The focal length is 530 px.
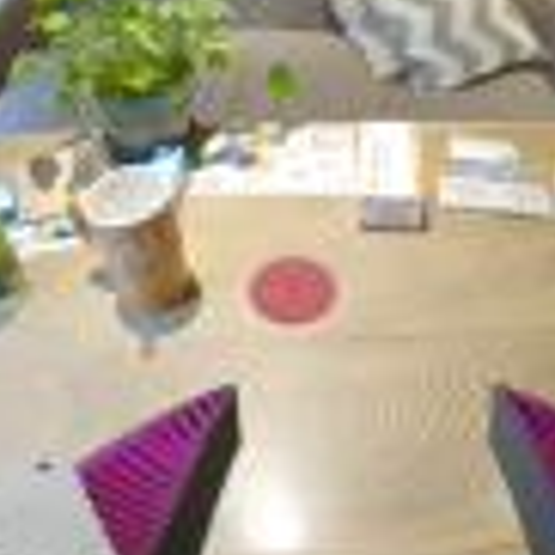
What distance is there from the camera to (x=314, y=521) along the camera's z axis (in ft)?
1.290

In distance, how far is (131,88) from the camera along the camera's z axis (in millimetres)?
617

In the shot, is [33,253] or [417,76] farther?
[417,76]

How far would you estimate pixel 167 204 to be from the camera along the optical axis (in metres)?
0.474

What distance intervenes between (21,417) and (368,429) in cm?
33.2

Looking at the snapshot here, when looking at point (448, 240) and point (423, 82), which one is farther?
point (423, 82)

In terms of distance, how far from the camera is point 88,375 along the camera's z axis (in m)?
0.502

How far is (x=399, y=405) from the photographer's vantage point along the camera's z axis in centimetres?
45.7

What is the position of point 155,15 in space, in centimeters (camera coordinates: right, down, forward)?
(-15.9, -30.6, 57.7)

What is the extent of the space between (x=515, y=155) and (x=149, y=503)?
0.683 metres

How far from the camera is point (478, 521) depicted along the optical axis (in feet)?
1.224

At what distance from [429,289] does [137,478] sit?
476 mm

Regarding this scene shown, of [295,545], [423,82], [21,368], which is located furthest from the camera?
[423,82]

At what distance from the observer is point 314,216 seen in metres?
0.635

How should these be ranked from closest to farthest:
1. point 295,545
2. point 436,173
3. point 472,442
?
point 295,545 → point 472,442 → point 436,173

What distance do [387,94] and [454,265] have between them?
81.6 cm

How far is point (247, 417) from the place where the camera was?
464 mm

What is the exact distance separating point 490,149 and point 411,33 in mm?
719

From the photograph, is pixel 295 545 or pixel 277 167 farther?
pixel 277 167

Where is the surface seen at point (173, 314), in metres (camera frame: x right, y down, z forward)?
(-0.108, 0.040, 0.548)

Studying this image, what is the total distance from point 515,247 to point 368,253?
0.172m

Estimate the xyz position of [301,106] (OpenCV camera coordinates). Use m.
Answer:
(0.051, -0.401, 1.216)

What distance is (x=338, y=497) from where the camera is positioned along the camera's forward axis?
15.93 inches
